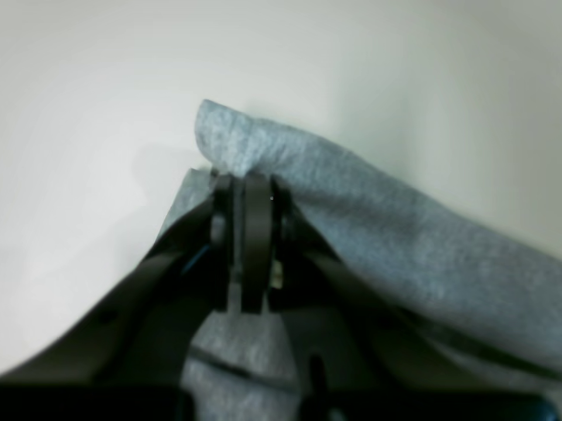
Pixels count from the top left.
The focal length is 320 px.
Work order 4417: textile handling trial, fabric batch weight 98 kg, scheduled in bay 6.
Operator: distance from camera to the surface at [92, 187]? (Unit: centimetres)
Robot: The depth is 15.6 cm.
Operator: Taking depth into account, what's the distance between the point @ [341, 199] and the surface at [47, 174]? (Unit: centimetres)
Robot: Close to 14.9 cm.
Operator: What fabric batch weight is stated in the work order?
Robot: 98 kg
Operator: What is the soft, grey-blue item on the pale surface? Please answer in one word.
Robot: Cloth
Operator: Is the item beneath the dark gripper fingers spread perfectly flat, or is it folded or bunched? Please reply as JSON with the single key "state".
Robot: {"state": "folded or bunched"}
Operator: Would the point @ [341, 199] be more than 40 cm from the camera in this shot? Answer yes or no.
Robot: No.
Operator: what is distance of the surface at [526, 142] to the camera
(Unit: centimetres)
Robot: 22.6 cm or so.
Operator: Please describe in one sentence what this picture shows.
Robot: A close-up view shows dark gripper fingers at a piece of grey-blue fabric that lies on a plain pale surface.
